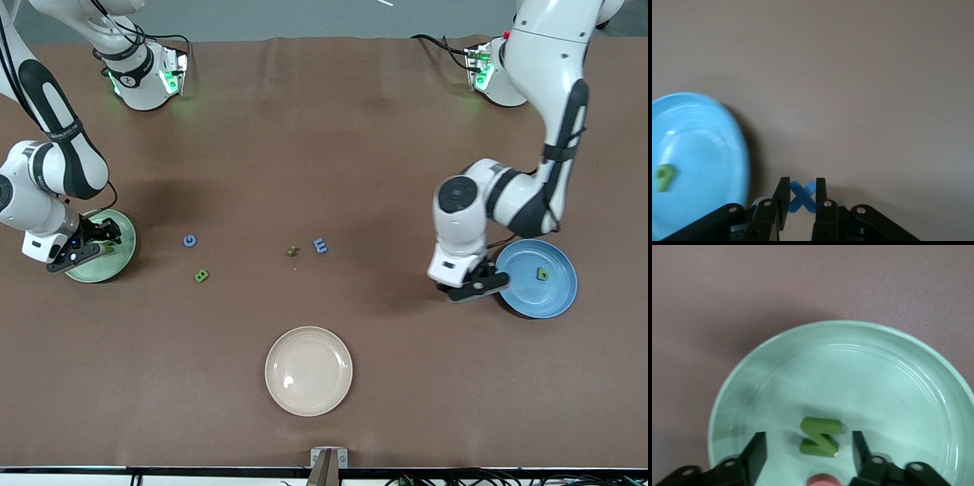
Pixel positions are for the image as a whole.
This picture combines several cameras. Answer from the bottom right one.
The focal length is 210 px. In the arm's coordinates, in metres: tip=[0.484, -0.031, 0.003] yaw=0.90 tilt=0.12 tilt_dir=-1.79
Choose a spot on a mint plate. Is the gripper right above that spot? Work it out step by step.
Mint plate: at (906, 390)
Where the gripper would land: (809, 439)
Error right in the picture ≈ 0.074 m
Error up in the picture ≈ 0.040 m
Picture right, in the arm's axes = (cos(yaw), sin(yaw)) = (cos(0.90), sin(0.90)) = (0.622, 0.783)
Picture up, in the arm's axes = (-sin(yaw), cos(yaw)) = (-0.783, 0.622)
Move = error right · picture right + error up · picture up = 0.074 · (0.622, 0.783) + 0.040 · (-0.783, 0.622) = (0.015, 0.083) m
Target = tip + move = (0.484, -0.031) + (0.015, 0.083) = (0.499, 0.052) m
Length of the move = √(0.015² + 0.083²) = 0.084 m
Lined up (within 0.02 m)? 0.084 ≥ 0.02, so no
